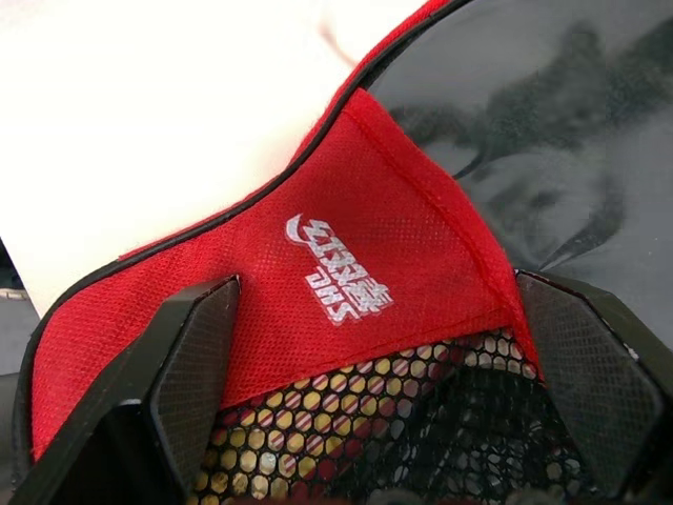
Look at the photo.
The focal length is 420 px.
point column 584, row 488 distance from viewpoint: 0.076 m.
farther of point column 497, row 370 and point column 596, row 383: Point column 497, row 370.
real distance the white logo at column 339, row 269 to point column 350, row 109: 0.050 m.
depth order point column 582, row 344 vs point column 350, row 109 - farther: Point column 350, row 109.
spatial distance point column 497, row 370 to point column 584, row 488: 0.028 m.
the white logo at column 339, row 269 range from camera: 0.104 m.
